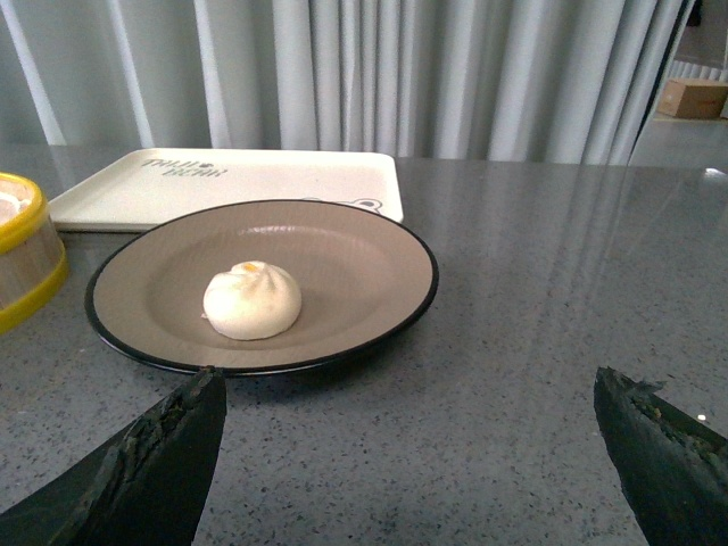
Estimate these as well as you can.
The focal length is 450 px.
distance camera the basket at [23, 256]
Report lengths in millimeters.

323 millimetres

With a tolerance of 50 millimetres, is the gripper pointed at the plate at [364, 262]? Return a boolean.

false

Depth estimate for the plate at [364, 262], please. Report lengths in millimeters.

345 millimetres

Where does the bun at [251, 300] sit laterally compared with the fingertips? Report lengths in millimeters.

73 millimetres to the left

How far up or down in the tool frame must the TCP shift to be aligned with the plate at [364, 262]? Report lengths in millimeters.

92 millimetres down

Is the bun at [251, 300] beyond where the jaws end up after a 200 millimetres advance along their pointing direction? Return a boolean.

false

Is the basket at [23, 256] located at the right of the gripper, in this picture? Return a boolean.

false

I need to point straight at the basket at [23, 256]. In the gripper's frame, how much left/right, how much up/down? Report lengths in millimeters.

254 millimetres to the left, 78 millimetres down

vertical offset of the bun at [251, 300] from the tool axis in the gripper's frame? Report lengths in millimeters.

71 millimetres down

